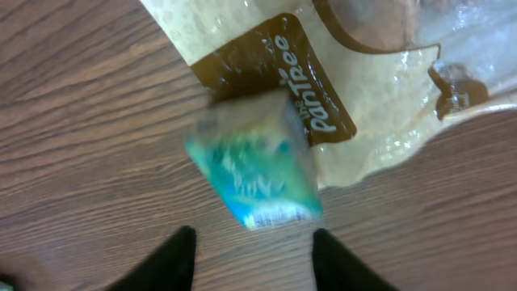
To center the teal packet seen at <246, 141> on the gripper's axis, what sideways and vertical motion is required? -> Left by 0.2 in / up by 1.0 in.
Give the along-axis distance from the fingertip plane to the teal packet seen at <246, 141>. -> About 1.2 in.
